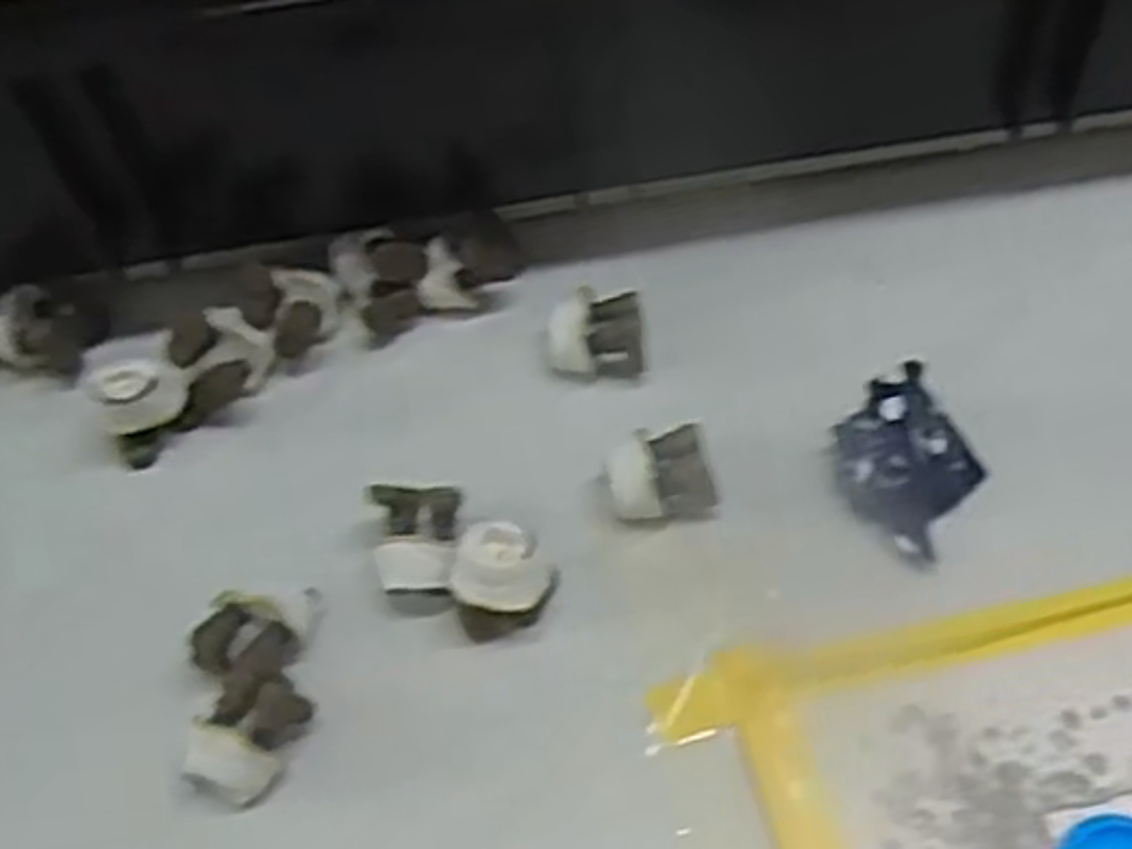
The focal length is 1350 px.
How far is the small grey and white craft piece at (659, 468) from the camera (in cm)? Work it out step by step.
Endpoints: (601, 480), (715, 481)
Real size: about 3.0 cm
Size in the image = sqrt((715 - 601)^2 + (481 - 480)^2) = 114 px
Distance from the camera = focal length * real size / size in the image = 1350 * 3.0 / 114 = 35.5 cm
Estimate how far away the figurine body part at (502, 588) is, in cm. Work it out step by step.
Endpoints: (498, 520), (498, 638)
Real size: about 2.9 cm
Size in the image = 638 - 520 = 118 px
Distance from the camera = focal length * real size / size in the image = 1350 * 2.9 / 118 = 33.2 cm
